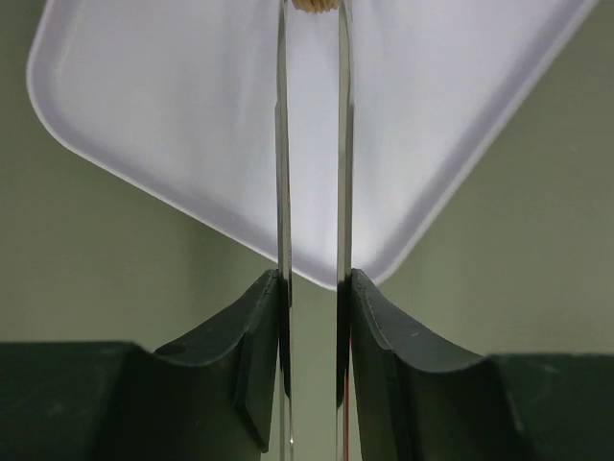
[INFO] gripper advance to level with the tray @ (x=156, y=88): 10.1cm
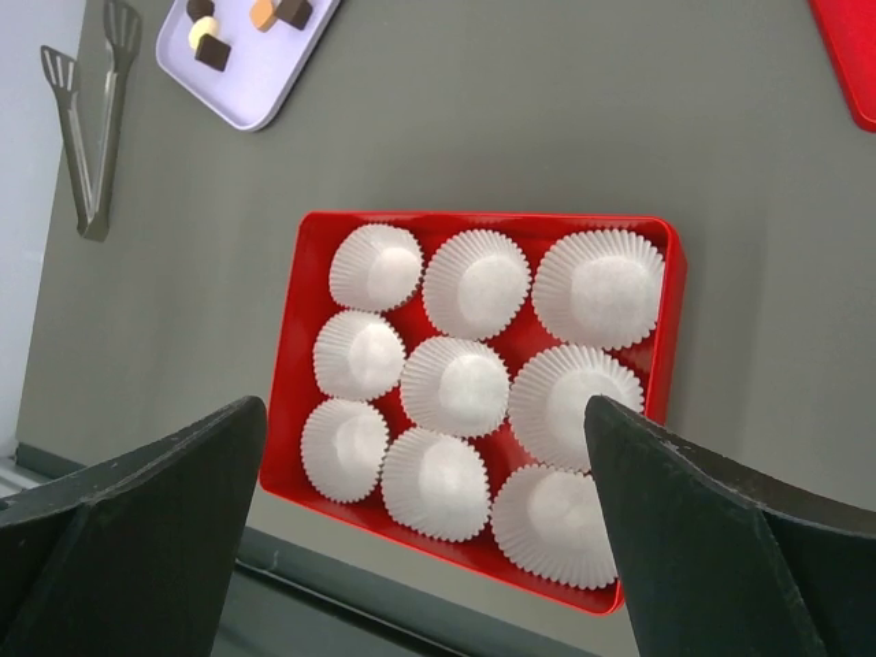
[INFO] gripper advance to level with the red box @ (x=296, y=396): 13.6cm
